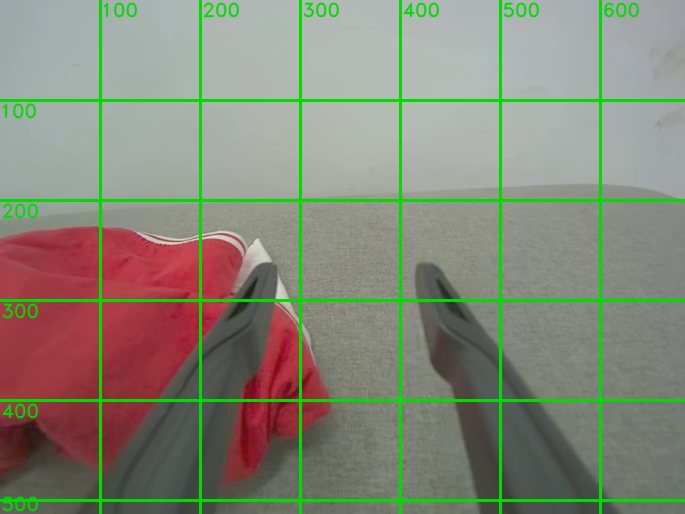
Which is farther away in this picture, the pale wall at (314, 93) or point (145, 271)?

pale wall at (314, 93)

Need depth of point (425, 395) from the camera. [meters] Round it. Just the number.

0.18

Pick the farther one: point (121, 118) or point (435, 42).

point (121, 118)

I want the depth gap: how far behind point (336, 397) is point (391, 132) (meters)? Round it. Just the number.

0.34

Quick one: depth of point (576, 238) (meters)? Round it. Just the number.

0.29

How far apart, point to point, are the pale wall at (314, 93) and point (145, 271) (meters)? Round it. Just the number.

0.39

